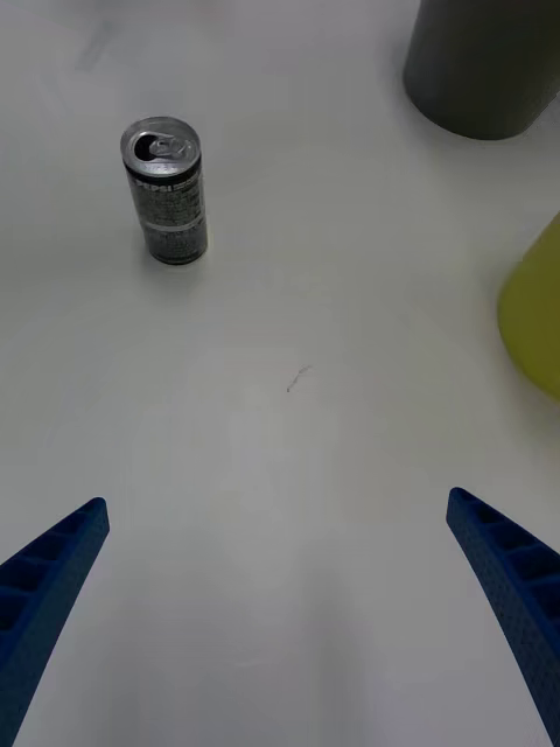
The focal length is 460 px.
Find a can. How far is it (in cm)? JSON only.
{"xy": [163, 167], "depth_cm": 29.1}
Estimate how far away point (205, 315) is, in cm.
36.5
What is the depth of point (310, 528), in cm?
31.8
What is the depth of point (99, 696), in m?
0.269
